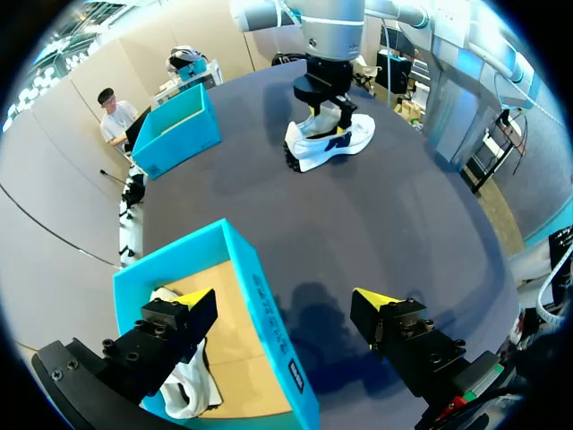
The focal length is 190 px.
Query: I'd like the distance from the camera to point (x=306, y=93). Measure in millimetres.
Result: about 274 mm
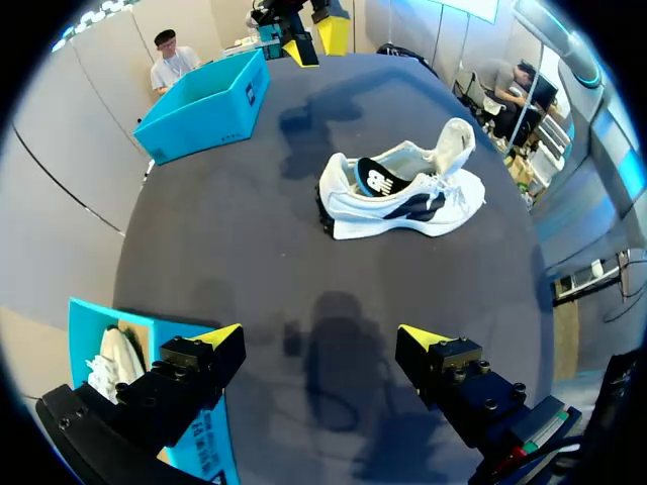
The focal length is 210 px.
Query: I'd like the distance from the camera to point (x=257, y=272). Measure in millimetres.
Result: about 310 mm
